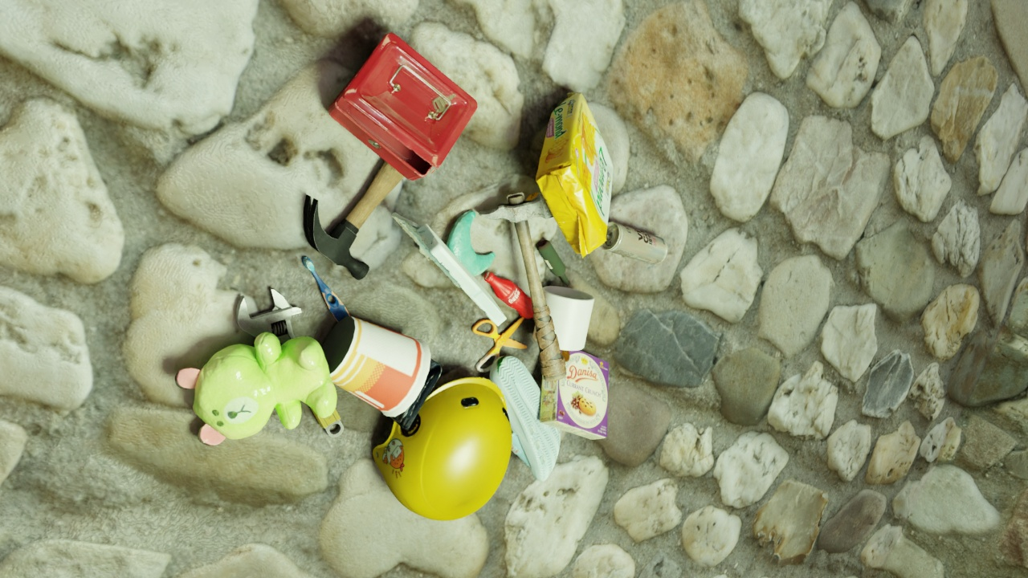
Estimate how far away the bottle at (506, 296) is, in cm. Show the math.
Opposite edges: (483, 273), (533, 313)
Actual size across the view ≈ 10.7 cm
Size in pixels = sqrt((533 - 483)^2 + (313 - 273)^2) = 64 px
Focal length ≈ 740 px
Distance = focal length * actual size / size in pixels = 740 * 10.7 / 64 = 123.7 cm
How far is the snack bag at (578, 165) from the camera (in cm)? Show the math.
Opposite edges: (551, 113), (602, 245)
Actual size across the view ≈ 22.1 cm
Size in pixels = sqrt((602 - 551)^2 + (245 - 113)^2) = 142 px
Distance = focal length * actual size / size in pixels = 740 * 22.1 / 142 = 115.2 cm
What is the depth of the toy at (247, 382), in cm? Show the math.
Opposite edges: (178, 384), (325, 356)
Actual size across the view ≈ 20.2 cm
Size in pixels = sqrt((325 - 178)^2 + (384 - 356)^2) = 150 px
Distance = focal length * actual size / size in pixels = 740 * 20.2 / 150 = 99.7 cm
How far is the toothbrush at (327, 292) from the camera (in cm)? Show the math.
Opposite edges: (302, 255), (343, 318)
Actual size across the view ≈ 10.8 cm
Size in pixels = sqrt((343 - 302)^2 + (318 - 255)^2) = 75 px
Distance = focal length * actual size / size in pixels = 740 * 10.8 / 75 = 106.6 cm
